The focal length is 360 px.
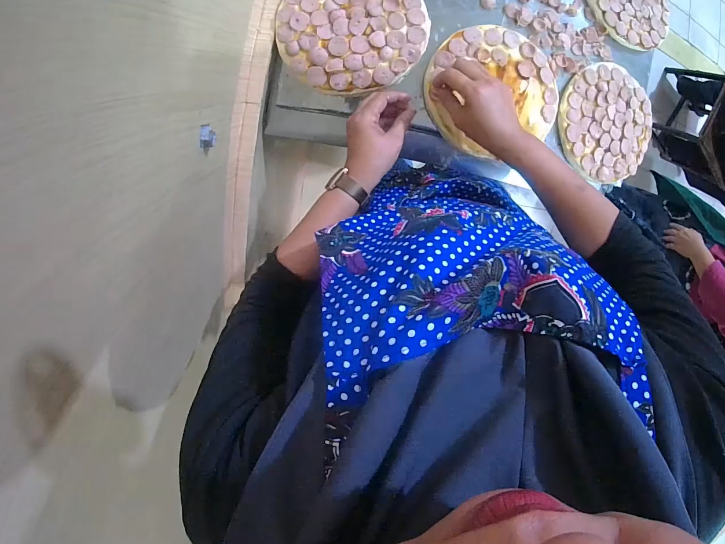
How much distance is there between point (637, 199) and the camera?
901 mm

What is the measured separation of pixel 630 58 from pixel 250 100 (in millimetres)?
618

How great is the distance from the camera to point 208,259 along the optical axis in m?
0.46

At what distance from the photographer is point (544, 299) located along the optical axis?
0.20 m

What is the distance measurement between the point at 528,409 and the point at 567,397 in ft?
0.08

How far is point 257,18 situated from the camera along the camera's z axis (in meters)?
0.38

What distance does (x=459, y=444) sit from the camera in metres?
0.17

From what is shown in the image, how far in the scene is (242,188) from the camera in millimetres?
512

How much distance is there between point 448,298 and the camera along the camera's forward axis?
205mm

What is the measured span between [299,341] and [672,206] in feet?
3.89

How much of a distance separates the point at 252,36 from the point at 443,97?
0.28m

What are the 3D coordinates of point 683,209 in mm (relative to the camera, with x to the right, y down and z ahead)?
(996, -181, 756)

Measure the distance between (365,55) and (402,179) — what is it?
18.9 cm

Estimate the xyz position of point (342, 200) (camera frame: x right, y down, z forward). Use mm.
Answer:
(-25, -85, 423)

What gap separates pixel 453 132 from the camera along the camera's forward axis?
45.3 centimetres

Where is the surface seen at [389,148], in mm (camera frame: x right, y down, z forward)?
(32, -150, 414)

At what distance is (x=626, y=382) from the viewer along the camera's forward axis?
16.4 centimetres
